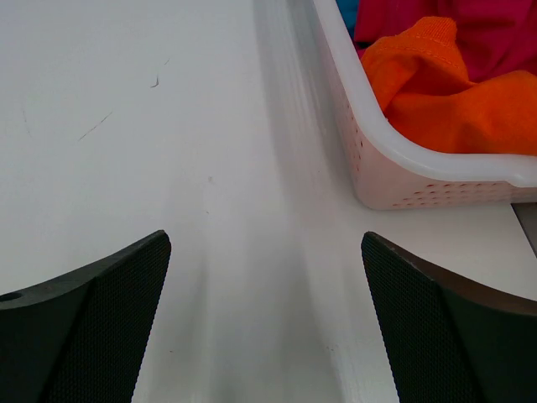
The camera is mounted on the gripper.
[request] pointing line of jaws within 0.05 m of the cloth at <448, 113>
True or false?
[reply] False.
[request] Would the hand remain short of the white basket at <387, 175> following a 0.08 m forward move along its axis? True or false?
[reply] False.
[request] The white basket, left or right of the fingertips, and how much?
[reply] 0.069 m right, more or less.
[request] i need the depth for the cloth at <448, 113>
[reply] 0.149 m or so.
